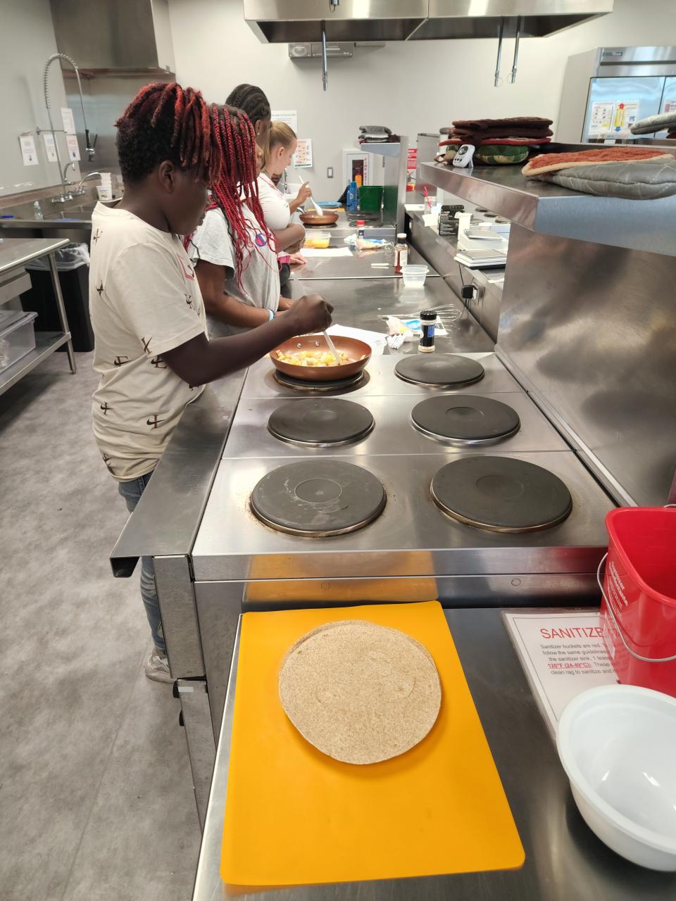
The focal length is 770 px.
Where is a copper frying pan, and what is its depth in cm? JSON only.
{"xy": [322, 346], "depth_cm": 185.6}
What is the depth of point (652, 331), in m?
1.18
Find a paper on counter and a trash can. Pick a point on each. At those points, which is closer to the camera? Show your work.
Paper on counter: at (560, 656), depth ≈ 102.3 cm
Trash can: at (70, 291), depth ≈ 389.1 cm
Depths: 102.3 < 389.1
Closer to the camera: paper on counter
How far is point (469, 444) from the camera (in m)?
1.38
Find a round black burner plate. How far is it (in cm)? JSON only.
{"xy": [501, 494], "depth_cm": 120.7}
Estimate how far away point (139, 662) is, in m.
1.91
